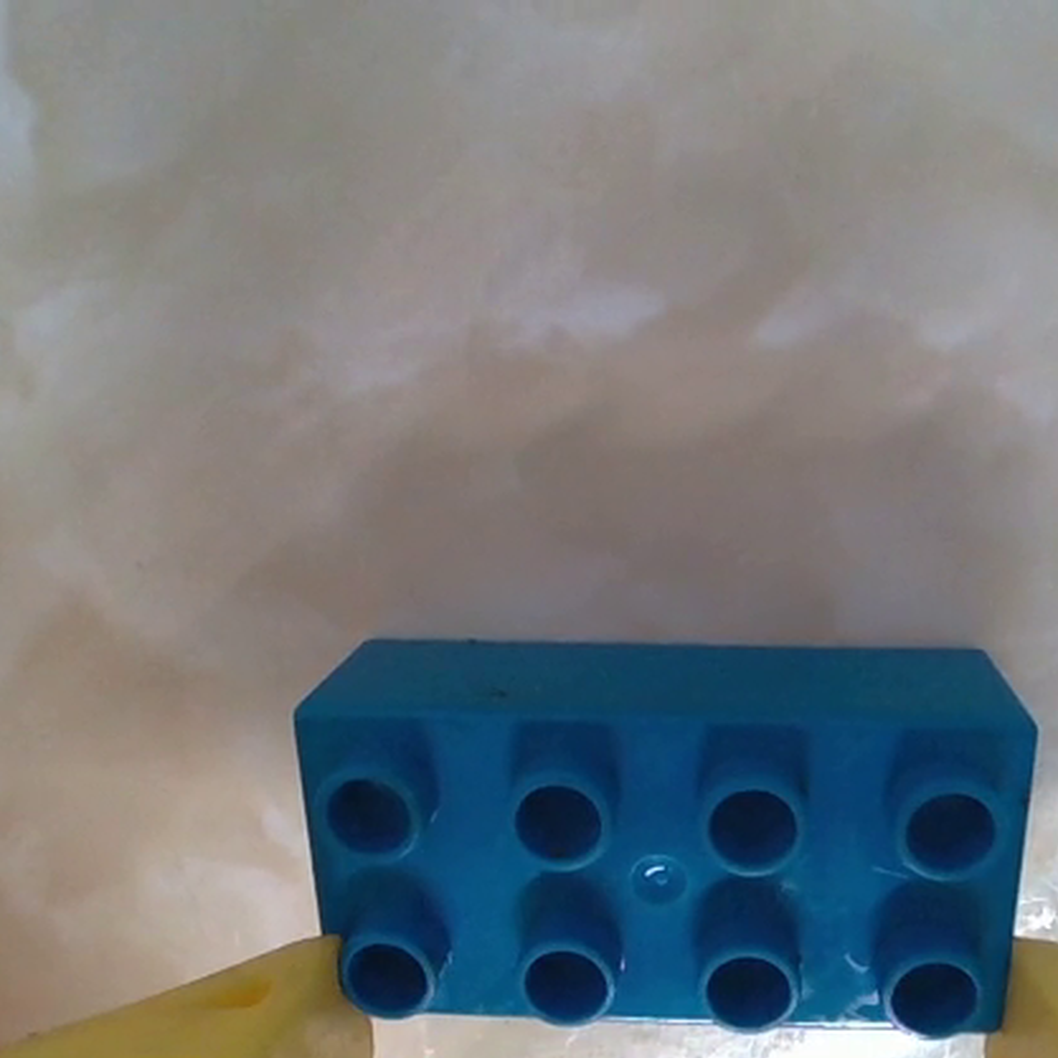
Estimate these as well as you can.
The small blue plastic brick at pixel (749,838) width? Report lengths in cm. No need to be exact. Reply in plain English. A gripper closing on the small blue plastic brick at pixel (749,838) needs an opening of about 3 cm.
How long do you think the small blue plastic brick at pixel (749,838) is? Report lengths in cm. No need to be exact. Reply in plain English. The span of the small blue plastic brick at pixel (749,838) along its longest direction is 6 cm.
